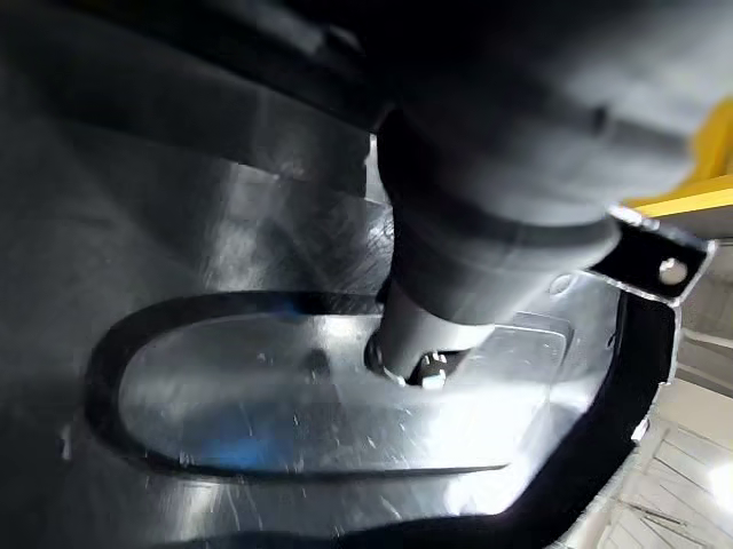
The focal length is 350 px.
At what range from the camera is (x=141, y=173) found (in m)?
0.100

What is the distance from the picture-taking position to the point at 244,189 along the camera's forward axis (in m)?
0.110

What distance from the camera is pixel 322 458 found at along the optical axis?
138 millimetres

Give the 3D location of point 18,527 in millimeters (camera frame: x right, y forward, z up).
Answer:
(-104, 96, -71)

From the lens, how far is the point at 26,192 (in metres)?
0.089

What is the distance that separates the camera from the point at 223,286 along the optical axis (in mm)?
107

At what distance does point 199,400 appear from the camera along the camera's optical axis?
0.381ft

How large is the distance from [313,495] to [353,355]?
2.29 inches

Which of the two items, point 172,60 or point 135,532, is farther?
point 135,532

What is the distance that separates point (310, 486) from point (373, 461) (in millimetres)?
29

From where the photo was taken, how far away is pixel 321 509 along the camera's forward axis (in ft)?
0.458

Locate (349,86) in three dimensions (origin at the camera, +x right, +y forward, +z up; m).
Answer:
(-0.009, 0.111, 0.063)

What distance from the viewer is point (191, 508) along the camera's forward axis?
12.2cm

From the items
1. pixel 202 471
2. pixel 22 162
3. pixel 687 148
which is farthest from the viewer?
pixel 202 471

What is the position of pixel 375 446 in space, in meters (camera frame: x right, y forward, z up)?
(-0.001, 0.151, -0.072)

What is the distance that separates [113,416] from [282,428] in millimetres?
53

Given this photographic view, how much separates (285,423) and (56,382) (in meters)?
0.069

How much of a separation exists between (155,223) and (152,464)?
3.12 inches

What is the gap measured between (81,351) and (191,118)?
3.01 inches

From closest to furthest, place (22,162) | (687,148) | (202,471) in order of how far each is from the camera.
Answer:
1. (687,148)
2. (22,162)
3. (202,471)

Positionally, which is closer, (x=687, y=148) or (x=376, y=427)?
(x=687, y=148)

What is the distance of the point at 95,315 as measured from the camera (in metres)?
0.104

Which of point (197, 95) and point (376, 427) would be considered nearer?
point (197, 95)
